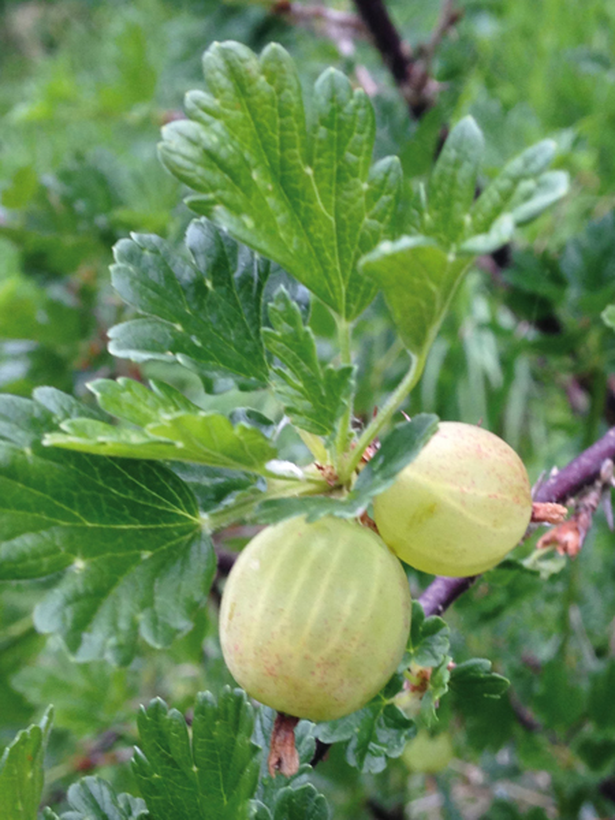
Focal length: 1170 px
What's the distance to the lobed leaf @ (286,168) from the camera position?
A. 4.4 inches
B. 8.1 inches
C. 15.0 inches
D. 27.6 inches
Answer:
A
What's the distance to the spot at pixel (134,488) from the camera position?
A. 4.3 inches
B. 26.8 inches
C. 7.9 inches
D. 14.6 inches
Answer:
A
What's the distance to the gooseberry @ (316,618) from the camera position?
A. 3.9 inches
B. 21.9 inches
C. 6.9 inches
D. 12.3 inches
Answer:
A
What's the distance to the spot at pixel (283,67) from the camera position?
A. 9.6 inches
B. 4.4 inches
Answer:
B
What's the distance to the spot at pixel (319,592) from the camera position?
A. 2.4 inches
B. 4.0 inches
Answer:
B
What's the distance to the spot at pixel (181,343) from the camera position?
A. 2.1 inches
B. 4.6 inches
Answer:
B
